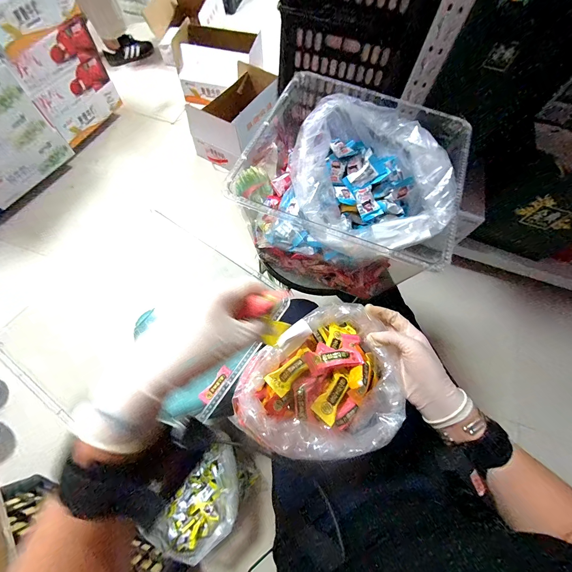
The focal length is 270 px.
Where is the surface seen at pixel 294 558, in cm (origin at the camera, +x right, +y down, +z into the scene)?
(1.2, 38.1, 37.5)

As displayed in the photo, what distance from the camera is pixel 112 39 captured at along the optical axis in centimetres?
129.3

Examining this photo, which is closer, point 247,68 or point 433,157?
point 433,157

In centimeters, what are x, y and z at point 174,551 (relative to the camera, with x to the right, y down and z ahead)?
(-23.2, 55.5, 55.9)

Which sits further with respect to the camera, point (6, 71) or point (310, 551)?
point (6, 71)

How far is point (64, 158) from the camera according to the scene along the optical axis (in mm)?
1027

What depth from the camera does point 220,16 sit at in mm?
1320

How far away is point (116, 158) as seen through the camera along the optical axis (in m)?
1.156

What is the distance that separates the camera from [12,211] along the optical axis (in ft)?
3.216

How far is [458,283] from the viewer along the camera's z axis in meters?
1.021

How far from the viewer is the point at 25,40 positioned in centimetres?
82.7

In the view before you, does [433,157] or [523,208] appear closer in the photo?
[433,157]

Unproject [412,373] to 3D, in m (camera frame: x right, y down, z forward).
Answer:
(0.155, 0.107, 0.327)

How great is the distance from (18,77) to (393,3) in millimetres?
1099

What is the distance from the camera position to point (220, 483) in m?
0.620

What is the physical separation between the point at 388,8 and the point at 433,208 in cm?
53.5

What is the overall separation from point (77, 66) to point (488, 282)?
5.551ft

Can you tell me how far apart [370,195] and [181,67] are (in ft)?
4.171

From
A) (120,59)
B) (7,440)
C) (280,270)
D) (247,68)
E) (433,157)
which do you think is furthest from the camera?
(120,59)

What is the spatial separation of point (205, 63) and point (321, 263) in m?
1.234

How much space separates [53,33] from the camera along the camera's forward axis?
2.881ft

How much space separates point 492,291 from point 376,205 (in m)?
0.886

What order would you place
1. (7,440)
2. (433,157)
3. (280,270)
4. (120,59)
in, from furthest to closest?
(120,59), (7,440), (280,270), (433,157)
